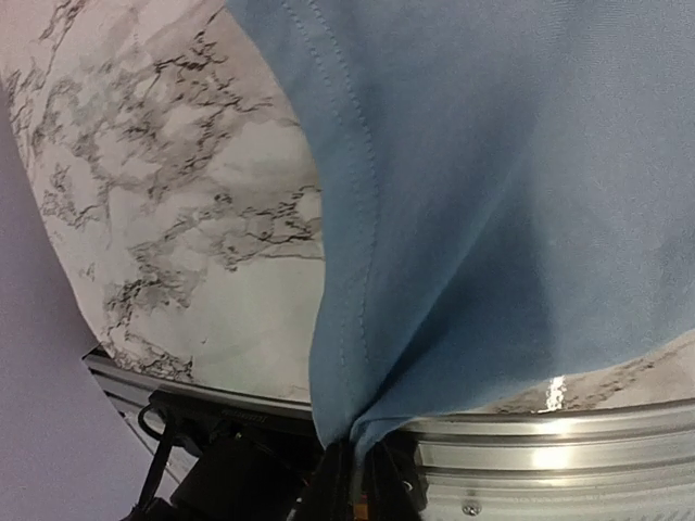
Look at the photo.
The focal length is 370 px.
Prompt: Estimate depth: the spot at 129,21. Round it. Reply in plain English.
Response: The distance from the camera to the spot at 129,21 comes out to 11 centimetres.

Prompt: Which one is deeper in the image, the spot at 150,446 or the spot at 496,221? Reply in plain English.
Response: Of the spot at 496,221 and the spot at 150,446, the one farther from the camera is the spot at 150,446.

Prompt: Depth comparison between the spot at 186,280 and the spot at 647,135: which is farther? Reply in plain English.
Response: Of the two, the spot at 186,280 and the spot at 647,135, the farther is the spot at 186,280.

Prompt: distance from camera to the spot at 598,129? Round it. Reply in plain English.
Response: The camera is separated from the spot at 598,129 by 8 centimetres.

Prompt: distance from camera to the spot at 412,190? Round it. Reply in plain English.
Response: The spot at 412,190 has a depth from the camera of 10 centimetres.

